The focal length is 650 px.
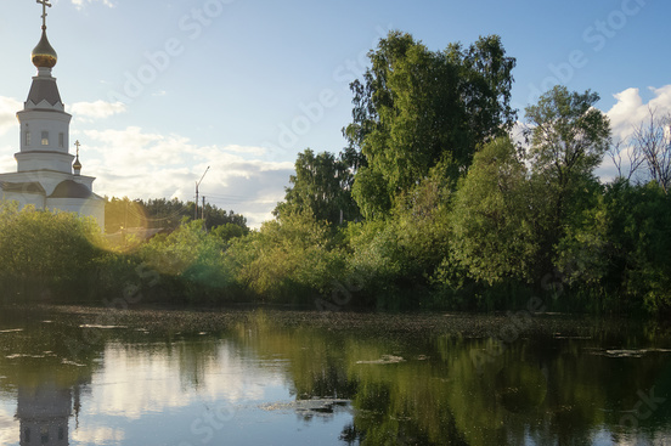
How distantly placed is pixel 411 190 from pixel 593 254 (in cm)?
993

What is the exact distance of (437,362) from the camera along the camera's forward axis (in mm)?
16251

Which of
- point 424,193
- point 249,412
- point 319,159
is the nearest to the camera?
point 249,412

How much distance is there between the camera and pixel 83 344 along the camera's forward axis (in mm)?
18150

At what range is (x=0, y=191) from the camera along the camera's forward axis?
57434mm

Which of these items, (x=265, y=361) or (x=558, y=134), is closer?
(x=265, y=361)

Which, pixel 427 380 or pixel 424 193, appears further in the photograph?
pixel 424 193

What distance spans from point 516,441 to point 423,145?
95.8 feet

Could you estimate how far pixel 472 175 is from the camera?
105ft

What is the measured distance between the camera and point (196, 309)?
105 ft

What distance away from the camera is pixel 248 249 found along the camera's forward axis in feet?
125

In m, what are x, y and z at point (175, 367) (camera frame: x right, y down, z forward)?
(-3.75, 3.40, 14.80)

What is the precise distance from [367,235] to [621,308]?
41.6 ft

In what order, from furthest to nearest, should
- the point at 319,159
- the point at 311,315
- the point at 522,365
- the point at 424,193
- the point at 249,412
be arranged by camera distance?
the point at 319,159 → the point at 424,193 → the point at 311,315 → the point at 522,365 → the point at 249,412

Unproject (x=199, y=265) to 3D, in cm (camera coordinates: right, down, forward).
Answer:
(-761, 239, 3593)

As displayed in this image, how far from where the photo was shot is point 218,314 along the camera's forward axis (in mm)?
29703

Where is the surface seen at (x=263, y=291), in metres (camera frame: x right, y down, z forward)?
(-3.97, 3.73, 35.25)

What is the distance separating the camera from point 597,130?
3227 centimetres

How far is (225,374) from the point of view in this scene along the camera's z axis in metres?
14.0

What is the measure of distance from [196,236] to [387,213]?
11.4 metres

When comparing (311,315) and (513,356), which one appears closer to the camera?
(513,356)

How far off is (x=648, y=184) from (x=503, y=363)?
75.4 feet

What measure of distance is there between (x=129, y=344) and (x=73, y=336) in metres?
2.94
